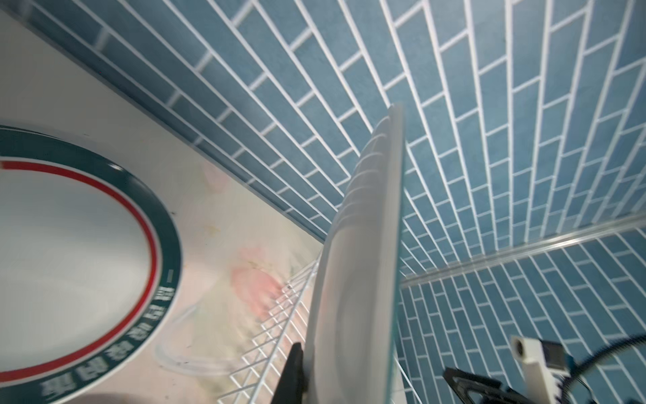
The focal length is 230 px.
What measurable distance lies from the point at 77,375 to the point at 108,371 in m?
0.02

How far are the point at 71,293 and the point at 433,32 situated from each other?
48.3 centimetres

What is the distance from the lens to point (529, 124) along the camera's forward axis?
0.41 metres

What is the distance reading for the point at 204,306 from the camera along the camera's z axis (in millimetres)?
308

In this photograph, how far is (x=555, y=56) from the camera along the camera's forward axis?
1.066 ft

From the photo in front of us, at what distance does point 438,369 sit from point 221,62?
1.00 m

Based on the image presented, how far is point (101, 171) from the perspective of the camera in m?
0.23

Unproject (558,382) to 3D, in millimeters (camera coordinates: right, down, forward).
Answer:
(295, 182, 272)

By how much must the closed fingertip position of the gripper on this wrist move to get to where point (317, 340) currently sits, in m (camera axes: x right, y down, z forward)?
(0.002, -0.012, -0.016)

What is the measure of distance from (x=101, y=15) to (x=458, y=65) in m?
0.47

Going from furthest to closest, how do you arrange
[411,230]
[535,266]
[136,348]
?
1. [535,266]
2. [411,230]
3. [136,348]

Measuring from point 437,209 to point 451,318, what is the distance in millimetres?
462

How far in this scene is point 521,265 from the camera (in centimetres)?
78.8

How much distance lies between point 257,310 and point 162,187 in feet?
0.75

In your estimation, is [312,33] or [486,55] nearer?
[312,33]

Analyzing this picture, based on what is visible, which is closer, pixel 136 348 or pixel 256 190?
pixel 136 348

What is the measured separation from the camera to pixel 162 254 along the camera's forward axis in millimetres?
247

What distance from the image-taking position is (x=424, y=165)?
1.564 feet

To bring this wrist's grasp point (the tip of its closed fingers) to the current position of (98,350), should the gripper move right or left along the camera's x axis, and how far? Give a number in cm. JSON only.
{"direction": "left", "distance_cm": 17.7}

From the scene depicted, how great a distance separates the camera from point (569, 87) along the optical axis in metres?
0.36

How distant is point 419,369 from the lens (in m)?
0.81

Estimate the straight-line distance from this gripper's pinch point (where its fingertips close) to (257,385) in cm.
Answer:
15.4

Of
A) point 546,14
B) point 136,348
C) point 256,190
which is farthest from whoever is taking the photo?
point 256,190

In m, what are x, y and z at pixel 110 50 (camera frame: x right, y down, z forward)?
(-0.269, -0.211, 0.299)

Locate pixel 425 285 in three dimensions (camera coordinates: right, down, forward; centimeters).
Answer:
(45.3, 24.6, 92.2)

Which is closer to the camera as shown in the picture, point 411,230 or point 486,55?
point 486,55

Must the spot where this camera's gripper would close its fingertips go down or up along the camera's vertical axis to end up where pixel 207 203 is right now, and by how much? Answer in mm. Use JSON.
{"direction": "up", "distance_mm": 77}
